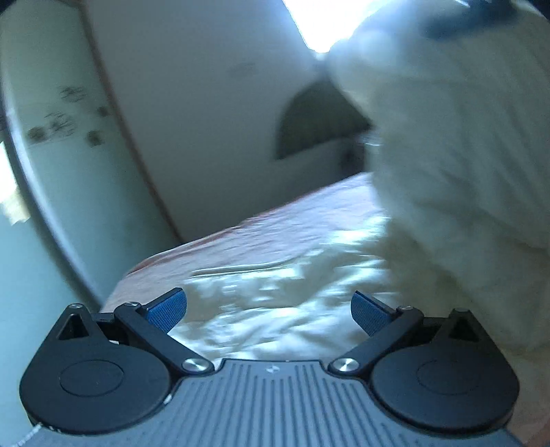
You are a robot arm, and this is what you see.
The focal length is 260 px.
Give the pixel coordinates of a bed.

(275, 234)

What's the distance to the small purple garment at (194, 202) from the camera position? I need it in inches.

Can't see any small purple garment.

